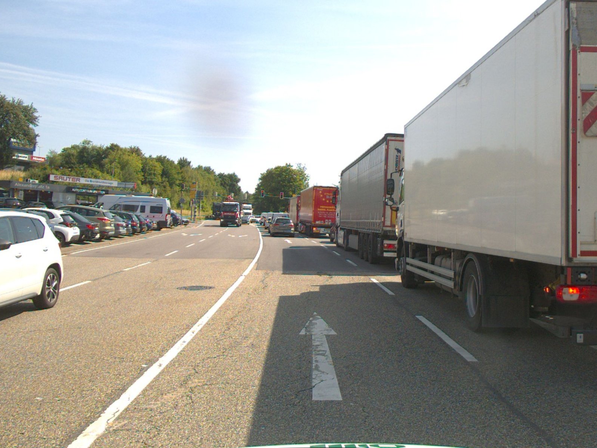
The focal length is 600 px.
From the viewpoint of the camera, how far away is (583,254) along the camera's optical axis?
17.7 feet

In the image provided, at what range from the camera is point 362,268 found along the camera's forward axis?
1892cm

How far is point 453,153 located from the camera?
377 inches

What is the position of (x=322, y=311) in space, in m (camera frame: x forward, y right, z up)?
(10.20, 0.41, -1.41)

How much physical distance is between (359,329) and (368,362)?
2.01 metres

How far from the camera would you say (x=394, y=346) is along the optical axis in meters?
7.41

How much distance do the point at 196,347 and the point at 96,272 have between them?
1062 centimetres

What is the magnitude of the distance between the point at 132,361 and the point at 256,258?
16.4 meters

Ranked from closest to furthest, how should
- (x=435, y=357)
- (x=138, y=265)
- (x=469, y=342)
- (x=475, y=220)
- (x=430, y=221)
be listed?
(x=435, y=357), (x=469, y=342), (x=475, y=220), (x=430, y=221), (x=138, y=265)

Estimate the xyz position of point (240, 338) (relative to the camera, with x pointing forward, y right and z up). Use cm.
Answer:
(780, -74, -139)

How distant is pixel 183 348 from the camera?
7.22 meters

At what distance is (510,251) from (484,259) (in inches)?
52.3

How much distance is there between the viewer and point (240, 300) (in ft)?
37.2

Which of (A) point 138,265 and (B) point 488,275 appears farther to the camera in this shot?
(A) point 138,265

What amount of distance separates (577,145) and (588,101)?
547mm

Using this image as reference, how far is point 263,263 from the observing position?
20277 millimetres

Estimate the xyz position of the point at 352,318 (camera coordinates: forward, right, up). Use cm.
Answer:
(943, 84, -142)

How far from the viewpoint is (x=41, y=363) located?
6.42 m

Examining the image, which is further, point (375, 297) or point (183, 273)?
point (183, 273)

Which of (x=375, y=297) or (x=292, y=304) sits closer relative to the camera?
(x=292, y=304)

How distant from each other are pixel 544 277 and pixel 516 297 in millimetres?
506

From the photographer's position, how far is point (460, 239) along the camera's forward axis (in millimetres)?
9170

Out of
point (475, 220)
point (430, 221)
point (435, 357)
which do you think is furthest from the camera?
point (430, 221)
